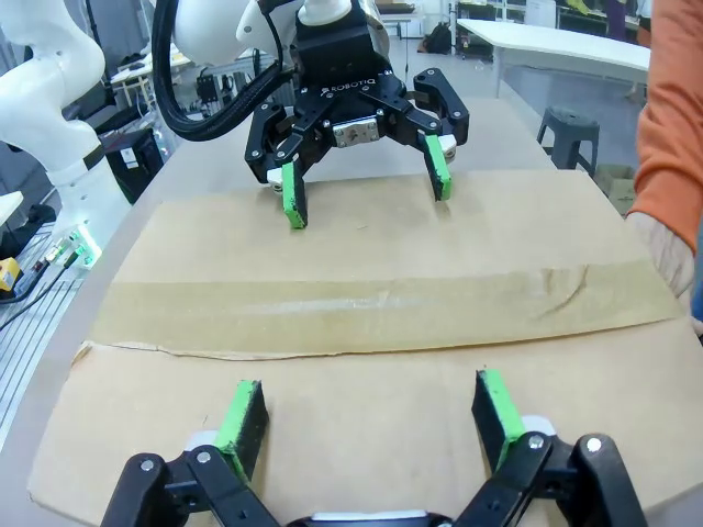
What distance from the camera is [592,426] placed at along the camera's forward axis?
0.13 metres

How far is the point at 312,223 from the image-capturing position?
0.799 ft

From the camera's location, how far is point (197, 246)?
0.24 m

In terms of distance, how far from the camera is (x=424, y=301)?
7.28 inches

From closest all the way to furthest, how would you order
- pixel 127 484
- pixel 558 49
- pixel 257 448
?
pixel 127 484, pixel 257 448, pixel 558 49

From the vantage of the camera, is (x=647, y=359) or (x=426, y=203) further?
(x=426, y=203)

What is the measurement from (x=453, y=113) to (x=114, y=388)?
0.806ft

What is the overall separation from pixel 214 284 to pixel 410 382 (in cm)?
11.8

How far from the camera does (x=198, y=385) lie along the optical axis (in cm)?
16.2

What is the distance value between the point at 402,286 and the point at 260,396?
90mm

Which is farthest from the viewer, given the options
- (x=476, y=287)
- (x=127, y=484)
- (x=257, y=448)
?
(x=476, y=287)

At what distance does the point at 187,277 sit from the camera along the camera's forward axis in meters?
0.22

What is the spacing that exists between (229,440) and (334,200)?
18.3cm

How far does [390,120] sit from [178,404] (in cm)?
20.9

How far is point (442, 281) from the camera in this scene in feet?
0.63

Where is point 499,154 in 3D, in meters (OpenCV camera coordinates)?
(0.197, -0.156, 0.472)

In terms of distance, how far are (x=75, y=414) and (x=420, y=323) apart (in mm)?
169

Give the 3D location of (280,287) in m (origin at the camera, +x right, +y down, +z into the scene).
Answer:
(-0.033, 0.006, 0.203)

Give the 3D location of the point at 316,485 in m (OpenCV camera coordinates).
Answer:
(-0.010, 0.072, 0.124)

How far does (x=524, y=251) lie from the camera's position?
0.666 ft

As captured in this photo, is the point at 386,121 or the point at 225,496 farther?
the point at 386,121

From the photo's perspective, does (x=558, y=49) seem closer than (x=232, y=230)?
No

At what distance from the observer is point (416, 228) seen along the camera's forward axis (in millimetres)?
226
